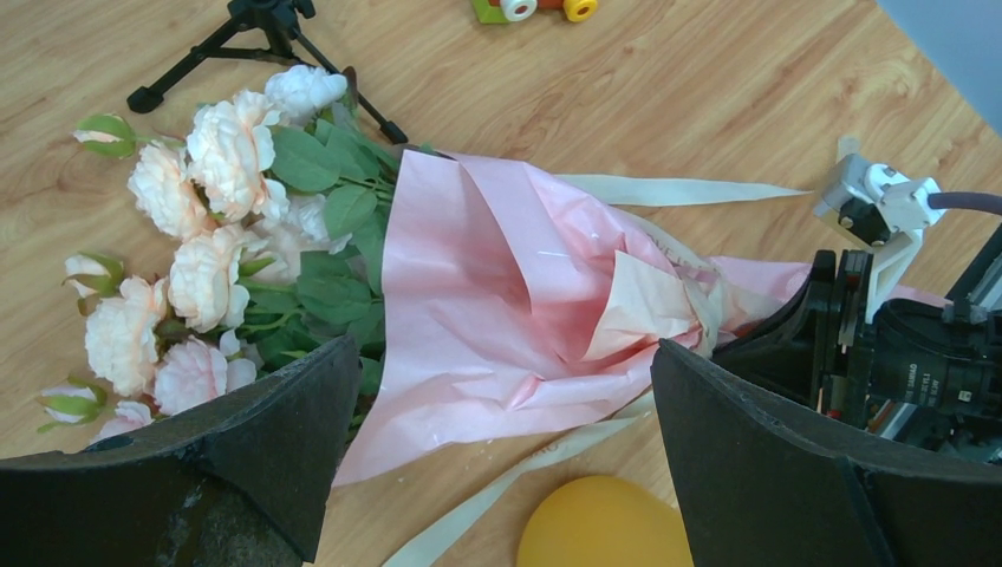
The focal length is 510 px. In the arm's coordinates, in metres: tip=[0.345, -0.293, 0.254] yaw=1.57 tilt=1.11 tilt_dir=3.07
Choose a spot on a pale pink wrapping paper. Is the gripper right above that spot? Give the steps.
Pale pink wrapping paper: at (474, 372)
Going straight down, the gripper lands at: (466, 371)
Offset right in the image ≈ 0.005 m
Offset up in the image ≈ 0.000 m
Image right, in the arm's axes = (cos(yaw), sin(yaw)) = (cos(1.57), sin(1.57)) = (0.001, 1.000)
Image up, in the arm's axes = (-sin(yaw), cos(yaw)) = (-1.000, 0.001)
Move = offset right · image right + offset up · image up = 0.005 · (0.001, 1.000) + 0.000 · (-1.000, 0.001) = (0.000, 0.005) m
Target = tip + move = (0.345, -0.293) + (0.000, 0.005) = (0.345, -0.288) m
Length of the move = √(0.000² + 0.005²) = 0.005 m
Lined up (within 0.02 m)? 0.005 < 0.02, so yes
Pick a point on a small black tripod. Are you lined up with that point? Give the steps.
Small black tripod: at (210, 50)
Going straight down, the gripper lands at: (466, 371)
Offset right in the image ≈ -0.179 m
Offset up in the image ≈ 0.216 m
Image right, in the arm's axes = (cos(yaw), sin(yaw)) = (cos(1.57), sin(1.57)) = (0.001, 1.000)
Image up, in the arm's axes = (-sin(yaw), cos(yaw)) = (-1.000, 0.001)
Move = offset right · image right + offset up · image up = -0.179 · (0.001, 1.000) + 0.216 · (-1.000, 0.001) = (-0.216, -0.179) m
Target = tip + move = (0.345, -0.293) + (-0.216, -0.179) = (0.129, -0.472) m
Length of the move = √((-0.216)² + (-0.179)²) = 0.281 m
Lined up (within 0.02 m)? 0.281 ≥ 0.02, so no
